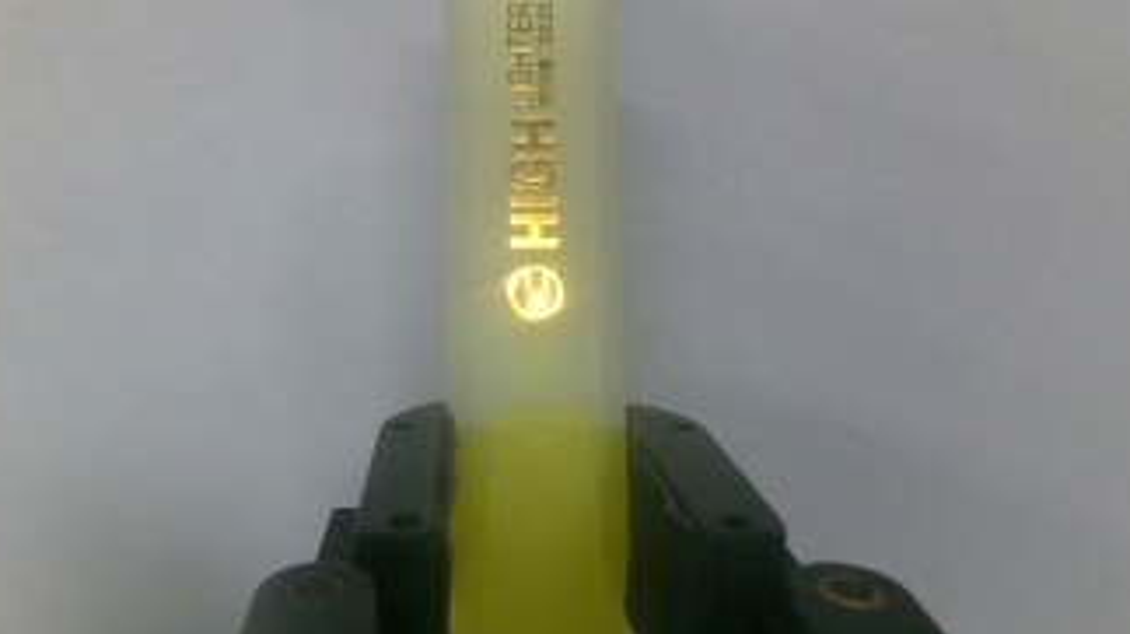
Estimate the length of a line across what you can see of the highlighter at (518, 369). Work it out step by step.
Actual span ≈ 1.9 cm
Endpoints: (450, 371), (622, 367)
Span in pixels = sqrt((622 - 450)^2 + (371 - 367)^2) = 172 px
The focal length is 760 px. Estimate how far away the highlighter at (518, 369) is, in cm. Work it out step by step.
Distance = focal length * actual span / span in pixels = 760 * 1.9 / 172 = 8.4 cm
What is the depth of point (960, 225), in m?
0.138
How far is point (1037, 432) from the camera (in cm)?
13.0
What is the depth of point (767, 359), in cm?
13.3
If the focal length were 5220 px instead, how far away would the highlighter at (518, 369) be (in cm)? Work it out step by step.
Distance = focal length * actual span / span in pixels = 5220 * 1.9 / 172 = 57.7 cm
